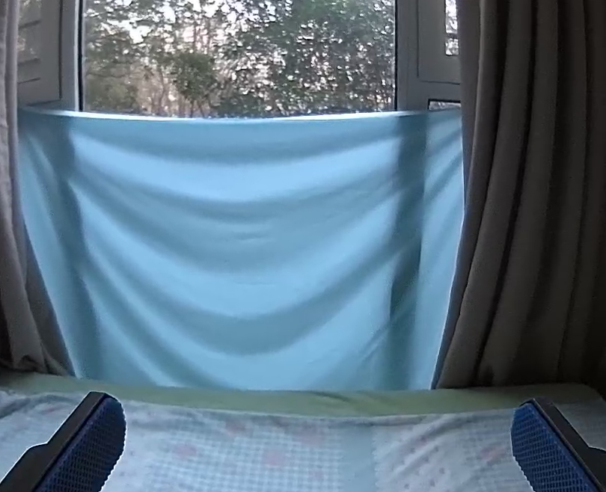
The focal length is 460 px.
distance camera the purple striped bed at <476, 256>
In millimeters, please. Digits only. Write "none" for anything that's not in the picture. none
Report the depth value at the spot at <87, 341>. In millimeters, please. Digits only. 1268
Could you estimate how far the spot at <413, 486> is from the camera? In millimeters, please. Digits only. 732
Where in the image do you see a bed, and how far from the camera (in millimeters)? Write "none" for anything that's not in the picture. <246, 482>, 756mm
